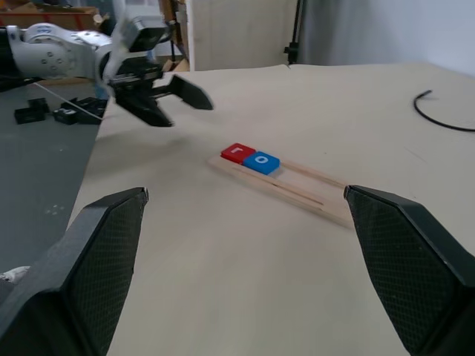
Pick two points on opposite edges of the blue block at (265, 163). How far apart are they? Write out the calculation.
Physical size: about 3.7 cm
Edges: (248, 157), (277, 168)
Size in the image = sqrt((277 - 248)^2 + (168 - 157)^2) = 31 px
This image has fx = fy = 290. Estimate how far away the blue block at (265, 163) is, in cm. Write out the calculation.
Distance = focal length * physical size / size in the image = 290 * 3.7 / 31 = 34.6 cm
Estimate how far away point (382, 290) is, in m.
0.080
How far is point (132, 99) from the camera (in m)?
0.352
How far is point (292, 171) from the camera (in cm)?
33.7
